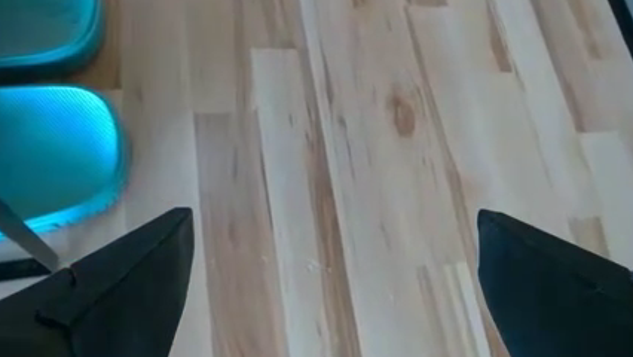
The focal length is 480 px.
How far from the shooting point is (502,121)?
38.4 cm

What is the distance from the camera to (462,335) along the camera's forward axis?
32.0 centimetres

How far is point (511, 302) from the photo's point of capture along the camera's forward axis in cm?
9.4

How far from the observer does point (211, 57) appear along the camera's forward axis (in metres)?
0.33

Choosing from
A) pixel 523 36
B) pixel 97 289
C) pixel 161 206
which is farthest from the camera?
pixel 523 36

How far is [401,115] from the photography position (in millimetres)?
358

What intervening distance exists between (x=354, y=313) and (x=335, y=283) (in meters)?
0.02

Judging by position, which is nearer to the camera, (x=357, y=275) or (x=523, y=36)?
(x=357, y=275)

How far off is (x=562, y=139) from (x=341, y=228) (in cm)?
21.0

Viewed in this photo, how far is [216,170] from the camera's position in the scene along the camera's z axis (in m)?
0.30

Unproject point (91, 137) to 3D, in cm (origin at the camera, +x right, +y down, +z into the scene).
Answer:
(-12.5, -2.3, 26.1)

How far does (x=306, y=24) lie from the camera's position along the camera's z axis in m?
0.36

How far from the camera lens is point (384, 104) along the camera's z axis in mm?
357

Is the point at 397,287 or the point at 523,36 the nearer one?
the point at 397,287

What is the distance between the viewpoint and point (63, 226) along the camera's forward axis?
268 mm

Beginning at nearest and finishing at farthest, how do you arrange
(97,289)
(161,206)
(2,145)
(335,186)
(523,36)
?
1. (97,289)
2. (2,145)
3. (161,206)
4. (335,186)
5. (523,36)

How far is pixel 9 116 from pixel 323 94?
197mm

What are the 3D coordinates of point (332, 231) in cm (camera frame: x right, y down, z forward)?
(1.0, 3.4, 31.5)

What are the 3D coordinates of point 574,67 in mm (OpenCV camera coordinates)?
(227, -98, 425)

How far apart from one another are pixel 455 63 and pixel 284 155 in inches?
6.63

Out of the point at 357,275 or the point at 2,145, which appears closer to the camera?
the point at 2,145

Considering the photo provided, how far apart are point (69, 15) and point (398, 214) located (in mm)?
246

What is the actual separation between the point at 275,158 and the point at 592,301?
0.26m
